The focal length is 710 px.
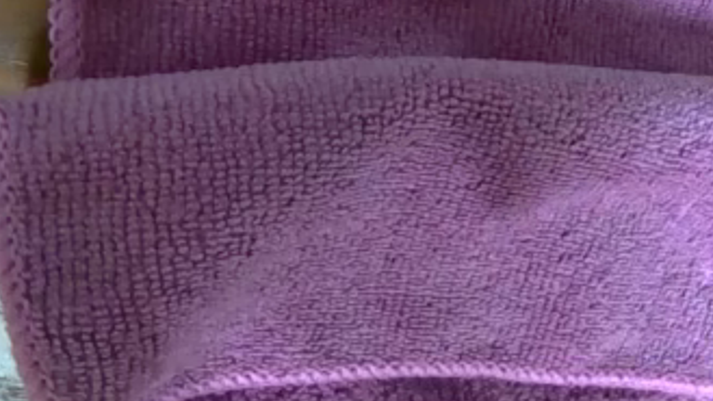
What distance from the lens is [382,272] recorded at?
0.132 metres

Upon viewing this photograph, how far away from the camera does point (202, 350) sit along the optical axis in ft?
0.387

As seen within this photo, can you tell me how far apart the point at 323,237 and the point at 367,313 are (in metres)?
0.018

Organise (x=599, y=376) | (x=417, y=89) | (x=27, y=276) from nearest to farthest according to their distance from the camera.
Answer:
(x=27, y=276) → (x=417, y=89) → (x=599, y=376)

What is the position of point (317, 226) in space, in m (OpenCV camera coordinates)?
(-0.007, 0.005, 0.123)

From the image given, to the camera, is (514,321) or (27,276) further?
(514,321)

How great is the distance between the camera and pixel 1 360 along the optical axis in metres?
0.130

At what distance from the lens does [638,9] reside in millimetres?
153

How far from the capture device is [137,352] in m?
0.112

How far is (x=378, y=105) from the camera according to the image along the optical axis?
0.124 m

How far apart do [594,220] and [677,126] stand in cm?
2.6

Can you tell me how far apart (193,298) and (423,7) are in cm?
7.0

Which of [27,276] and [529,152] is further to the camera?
[529,152]

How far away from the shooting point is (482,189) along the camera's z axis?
136mm

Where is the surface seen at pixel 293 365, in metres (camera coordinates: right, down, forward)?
(-0.012, 0.030, 0.127)

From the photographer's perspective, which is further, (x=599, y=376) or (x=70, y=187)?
(x=599, y=376)

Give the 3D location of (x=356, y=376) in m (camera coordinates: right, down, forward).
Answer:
(0.000, 0.034, 0.134)

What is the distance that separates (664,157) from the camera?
0.486 ft

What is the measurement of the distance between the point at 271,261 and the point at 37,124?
42mm

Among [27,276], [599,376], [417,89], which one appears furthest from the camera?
[599,376]

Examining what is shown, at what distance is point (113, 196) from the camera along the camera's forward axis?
11.0 centimetres

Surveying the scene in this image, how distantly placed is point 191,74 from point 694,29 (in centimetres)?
11.1

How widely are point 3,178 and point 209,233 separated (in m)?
0.031
